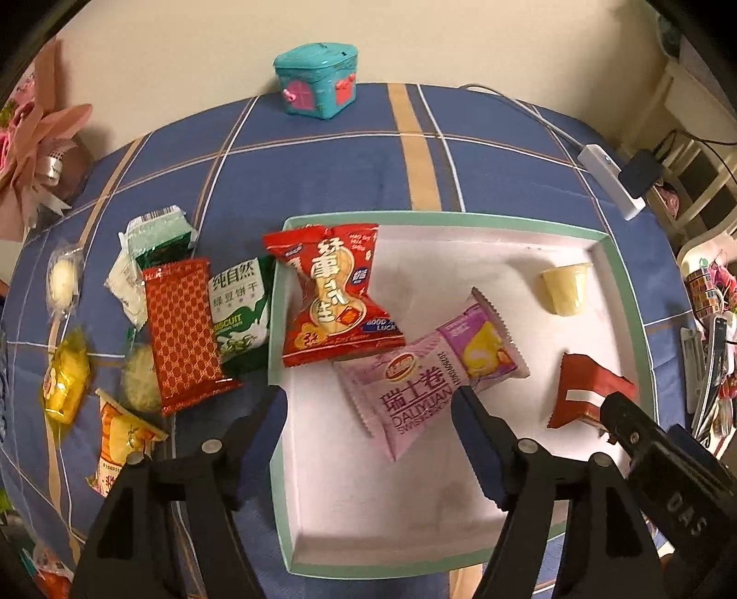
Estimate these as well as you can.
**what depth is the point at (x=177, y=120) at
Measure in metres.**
0.301 m, roughly.

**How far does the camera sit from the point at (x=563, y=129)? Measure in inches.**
Around 11.8 in.

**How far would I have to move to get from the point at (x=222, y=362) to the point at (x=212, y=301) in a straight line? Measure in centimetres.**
Roughly 4.2 cm.

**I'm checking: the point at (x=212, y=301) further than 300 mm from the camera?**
no

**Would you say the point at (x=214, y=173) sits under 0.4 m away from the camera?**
yes

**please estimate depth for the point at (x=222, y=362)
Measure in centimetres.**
I'd say 15.9 cm.

